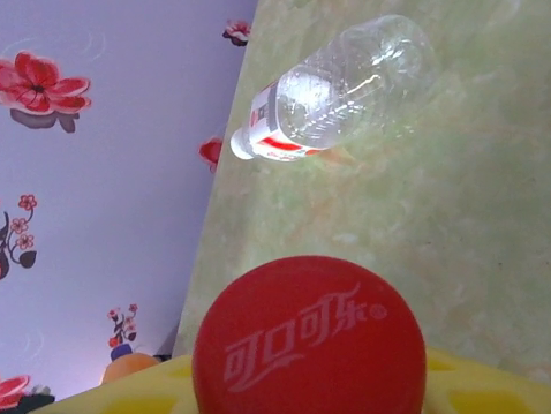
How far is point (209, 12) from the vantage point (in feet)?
2.038

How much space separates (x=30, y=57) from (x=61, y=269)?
27.0 centimetres

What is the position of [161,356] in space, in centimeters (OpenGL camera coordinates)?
(-17.1, -22.6, -69.8)

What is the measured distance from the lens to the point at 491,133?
246 mm

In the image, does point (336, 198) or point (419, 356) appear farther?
point (336, 198)

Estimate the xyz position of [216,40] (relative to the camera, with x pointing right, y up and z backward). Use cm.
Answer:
(-8.4, 23.6, -63.4)

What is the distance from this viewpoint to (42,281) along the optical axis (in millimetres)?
605

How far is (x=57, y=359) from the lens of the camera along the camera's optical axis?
634mm

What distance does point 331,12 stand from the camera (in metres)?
0.414

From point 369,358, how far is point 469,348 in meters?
0.209

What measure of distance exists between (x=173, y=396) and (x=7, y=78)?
1.905ft

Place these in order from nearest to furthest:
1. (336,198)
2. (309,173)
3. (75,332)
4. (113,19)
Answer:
(336,198), (309,173), (113,19), (75,332)

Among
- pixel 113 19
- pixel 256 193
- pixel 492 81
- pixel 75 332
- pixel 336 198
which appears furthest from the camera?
pixel 75 332

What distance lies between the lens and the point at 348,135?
0.349 metres

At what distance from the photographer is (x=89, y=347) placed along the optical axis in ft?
2.133

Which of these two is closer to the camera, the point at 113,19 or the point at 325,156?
the point at 325,156

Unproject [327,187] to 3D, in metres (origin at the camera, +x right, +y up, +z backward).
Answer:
(0.044, 0.017, -0.377)

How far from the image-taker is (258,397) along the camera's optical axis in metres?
0.061

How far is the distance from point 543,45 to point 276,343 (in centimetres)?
24.0

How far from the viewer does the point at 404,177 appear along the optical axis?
302 millimetres

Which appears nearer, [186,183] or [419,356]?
[419,356]

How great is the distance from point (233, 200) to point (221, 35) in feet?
0.842

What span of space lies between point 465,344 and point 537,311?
47 mm
